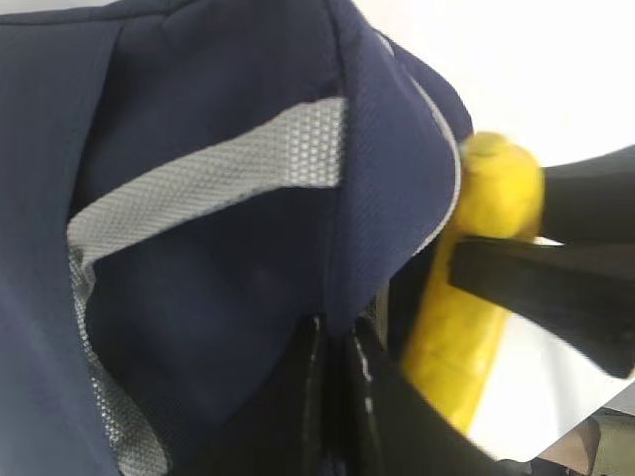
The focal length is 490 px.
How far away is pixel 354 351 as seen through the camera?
0.318 feet

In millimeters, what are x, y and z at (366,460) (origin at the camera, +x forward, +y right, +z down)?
(67, 7, 30)

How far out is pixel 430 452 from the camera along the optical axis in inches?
2.65

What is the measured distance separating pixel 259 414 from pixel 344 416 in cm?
2.2

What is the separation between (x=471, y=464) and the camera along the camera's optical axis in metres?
0.064

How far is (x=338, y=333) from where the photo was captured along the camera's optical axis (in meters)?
0.105

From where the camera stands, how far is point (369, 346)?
0.099 metres

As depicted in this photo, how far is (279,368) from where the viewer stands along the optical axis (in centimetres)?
9.2

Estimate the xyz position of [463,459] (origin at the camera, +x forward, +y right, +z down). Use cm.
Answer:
(6.5, 1.9, 2.9)

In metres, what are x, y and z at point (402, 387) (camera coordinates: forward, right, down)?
(0.086, 0.015, 0.026)

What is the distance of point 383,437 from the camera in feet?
0.233

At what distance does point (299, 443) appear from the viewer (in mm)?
70

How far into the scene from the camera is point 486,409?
1.443ft

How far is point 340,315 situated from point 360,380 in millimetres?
16
